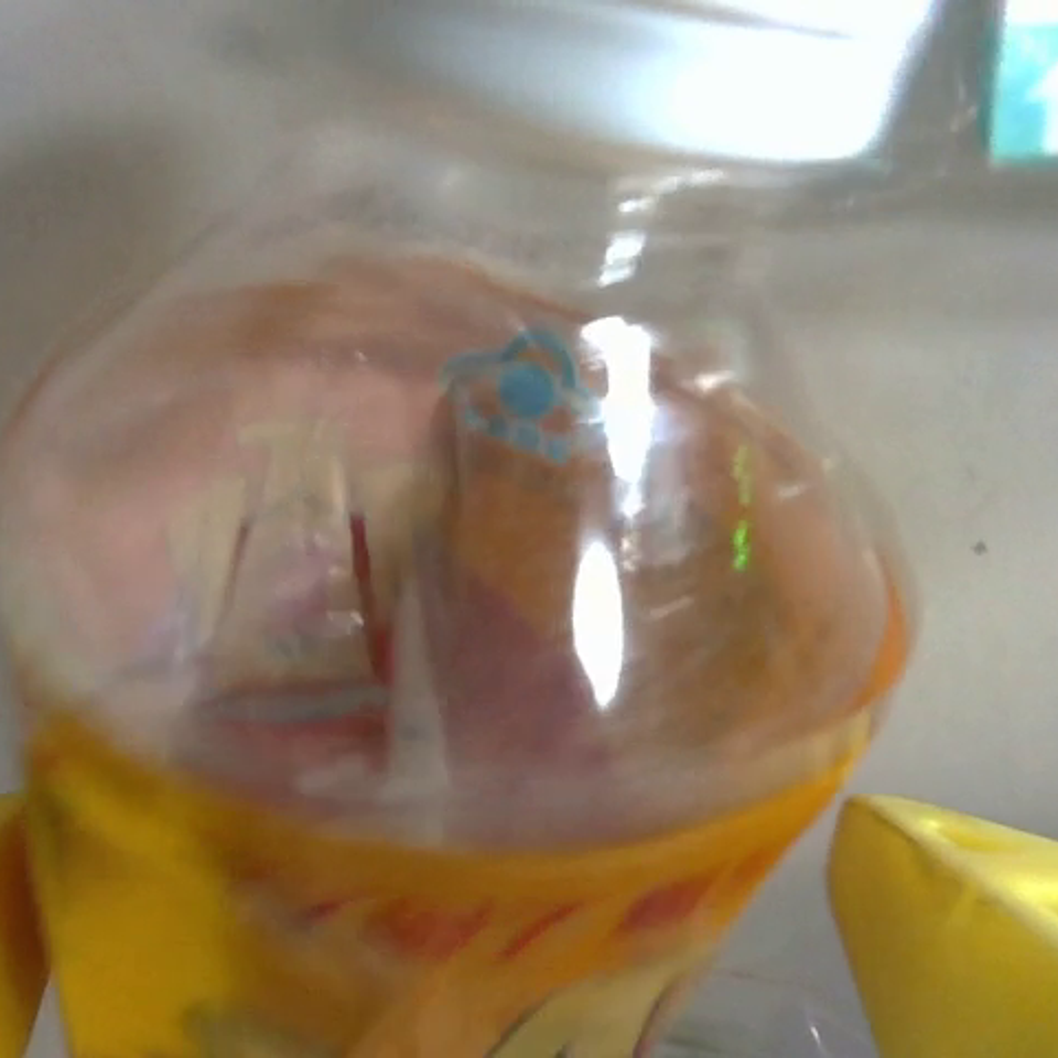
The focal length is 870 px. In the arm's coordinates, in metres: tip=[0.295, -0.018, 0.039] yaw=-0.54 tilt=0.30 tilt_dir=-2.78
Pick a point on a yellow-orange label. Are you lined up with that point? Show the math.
Yellow-orange label: at (382, 937)
Going straight down, the gripper lands at: (491, 663)
Error right in the image ≈ -0.003 m
Error up in the image ≈ 0.017 m (as if seen from straight overhead; perspective puts the point's pixel below the landing spot)
Image right, in the arm's axes = (cos(yaw), sin(yaw)) = (cos(-0.54), sin(-0.54)) = (0.858, -0.514)
Image up, in the arm's axes = (-sin(yaw), cos(yaw)) = (0.514, 0.858)
Move = error right × image right + error up × image up = -0.003 × (0.858, -0.514) + 0.017 × (0.514, 0.858) = (0.006, 0.016) m
New position = tip + move = (0.295, -0.018) + (0.006, 0.016) = (0.301, -0.002) m
Distance to move = √(0.006² + 0.016²) = 0.017 m
Lined up (within 0.02 m)? 0.017 < 0.02, so yes
